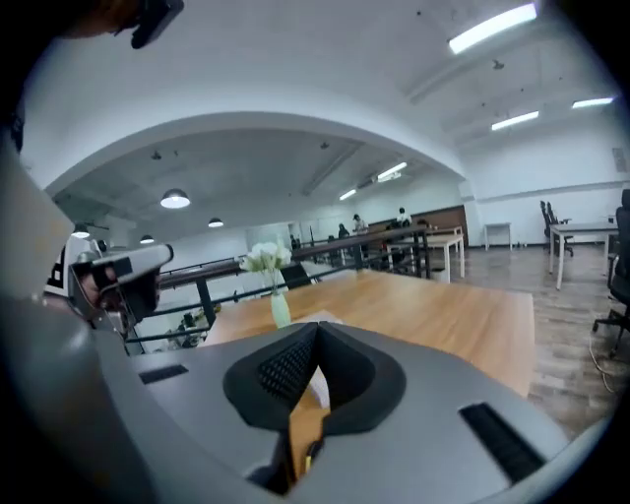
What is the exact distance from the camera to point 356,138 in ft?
4.96

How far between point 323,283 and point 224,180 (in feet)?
16.91

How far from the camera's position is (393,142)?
162.0 centimetres

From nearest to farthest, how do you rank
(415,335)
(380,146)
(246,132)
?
1. (415,335)
2. (380,146)
3. (246,132)

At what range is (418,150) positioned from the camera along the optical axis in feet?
6.06

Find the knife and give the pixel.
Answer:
(309, 454)

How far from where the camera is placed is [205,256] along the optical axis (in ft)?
17.70

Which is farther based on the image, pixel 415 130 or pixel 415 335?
pixel 415 130

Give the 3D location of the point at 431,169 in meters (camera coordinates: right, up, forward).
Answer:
(4.103, 2.907, 4.219)

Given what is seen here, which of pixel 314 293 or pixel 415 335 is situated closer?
pixel 415 335

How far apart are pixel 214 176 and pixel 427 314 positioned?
5.50 metres

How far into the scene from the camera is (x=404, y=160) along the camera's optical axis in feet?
13.87

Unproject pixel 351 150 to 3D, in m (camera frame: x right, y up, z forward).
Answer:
(0.974, 2.882, 3.761)

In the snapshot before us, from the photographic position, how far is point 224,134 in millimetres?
2394

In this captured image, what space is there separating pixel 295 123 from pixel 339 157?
365.5 cm

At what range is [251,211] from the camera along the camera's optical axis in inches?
236.18

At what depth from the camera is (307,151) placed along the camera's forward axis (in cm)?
378.8

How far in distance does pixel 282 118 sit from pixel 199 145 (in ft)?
9.67
